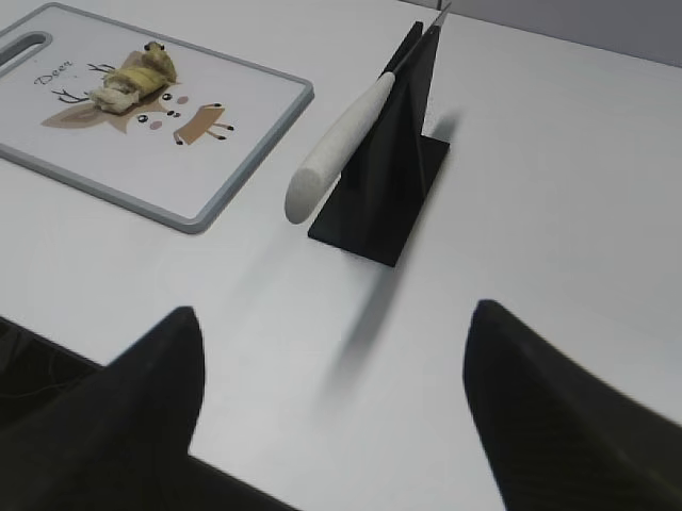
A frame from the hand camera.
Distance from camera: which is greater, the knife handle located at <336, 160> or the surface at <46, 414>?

the knife handle located at <336, 160>

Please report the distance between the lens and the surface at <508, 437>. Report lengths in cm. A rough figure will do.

10 cm

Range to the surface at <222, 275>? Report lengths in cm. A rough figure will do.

42 cm

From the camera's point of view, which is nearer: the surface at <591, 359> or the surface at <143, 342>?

the surface at <143, 342>

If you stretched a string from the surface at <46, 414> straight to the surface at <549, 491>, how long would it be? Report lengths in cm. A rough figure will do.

8 cm

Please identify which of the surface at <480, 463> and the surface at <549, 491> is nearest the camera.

the surface at <549, 491>

